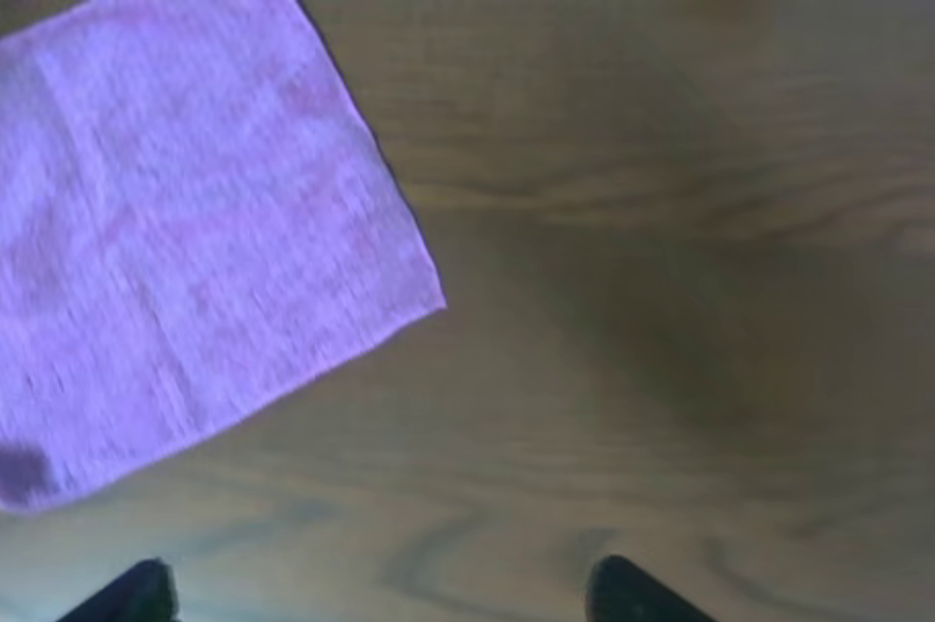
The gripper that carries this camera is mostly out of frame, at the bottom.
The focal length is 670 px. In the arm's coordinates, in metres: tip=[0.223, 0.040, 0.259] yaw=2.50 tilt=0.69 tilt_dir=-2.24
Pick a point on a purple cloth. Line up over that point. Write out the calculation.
Purple cloth: at (123, 203)
Spot straight below the gripper: (367, 562)
Offset right in the picture ≈ -0.147 m
Offset up in the picture ≈ 0.206 m
Picture right, in the arm's axes = (cos(yaw), sin(yaw)) = (cos(2.50), sin(2.50)) = (-0.801, 0.598)
Picture up, in the arm's axes = (-sin(yaw), cos(yaw)) = (-0.598, -0.801)
Move = offset right * picture right + offset up * picture up = -0.147 * (-0.801, 0.598) + 0.206 * (-0.598, -0.801) = (-0.005, -0.253) m
Goal = tip + move = (0.223, 0.040) + (-0.005, -0.253) = (0.218, -0.213) m
Length of the move = sqrt((-0.005)^2 + (-0.253)^2) = 0.253 m
Lined up before moving (within 0.02 m)? 0.253 >= 0.02, so no
